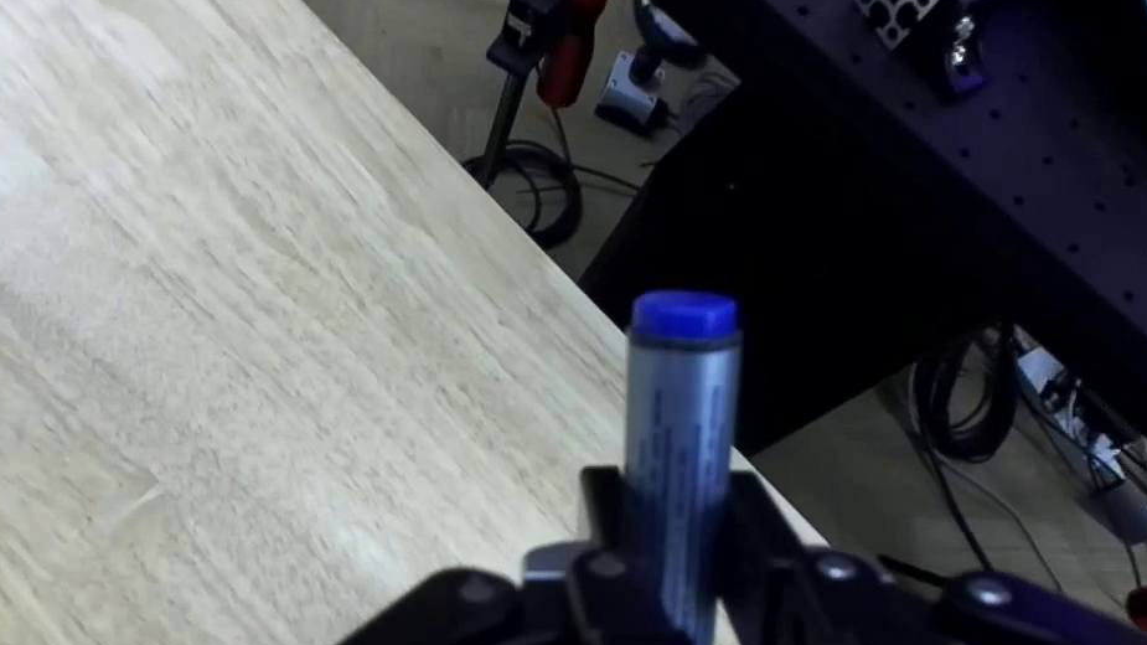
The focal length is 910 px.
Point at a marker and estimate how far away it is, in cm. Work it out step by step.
Position in the image: (685, 340)
Edges: (624, 476), (728, 481)
Size in pixels = sqrt((728 - 624)**2 + (481 - 476)**2) = 104 px
Physical size ~ 1.8 cm
Distance = focal length * physical size / size in pixels = 910 * 1.8 / 104 = 15.8 cm
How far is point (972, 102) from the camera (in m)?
0.392
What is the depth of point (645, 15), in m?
1.362
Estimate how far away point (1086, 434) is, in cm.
128.8
